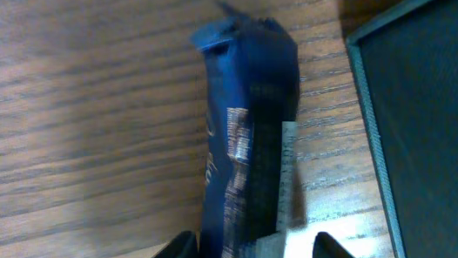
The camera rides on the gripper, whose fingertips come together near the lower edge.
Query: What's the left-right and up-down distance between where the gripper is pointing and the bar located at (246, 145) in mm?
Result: left by 1 millimetre, then up by 42 millimetres
